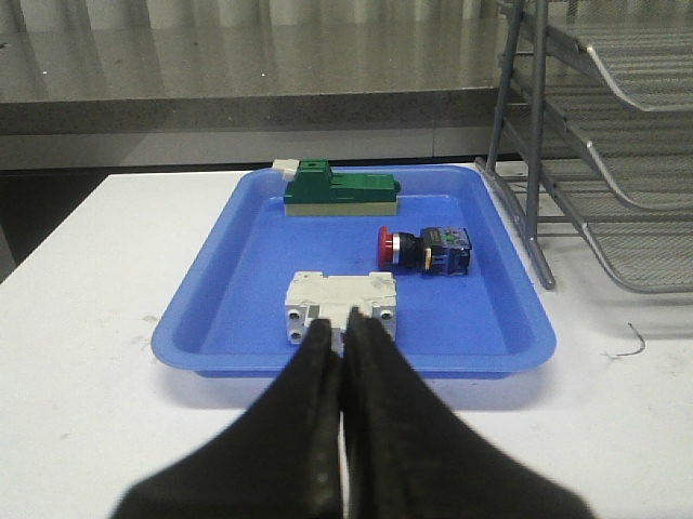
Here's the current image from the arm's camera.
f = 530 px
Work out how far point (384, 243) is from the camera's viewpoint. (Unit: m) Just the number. 0.452
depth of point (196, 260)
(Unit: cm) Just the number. 43.1
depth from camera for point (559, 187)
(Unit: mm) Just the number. 431
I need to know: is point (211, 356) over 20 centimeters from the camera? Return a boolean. True
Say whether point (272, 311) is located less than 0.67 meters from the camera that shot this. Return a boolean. True
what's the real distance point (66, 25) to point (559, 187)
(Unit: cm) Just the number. 119.6
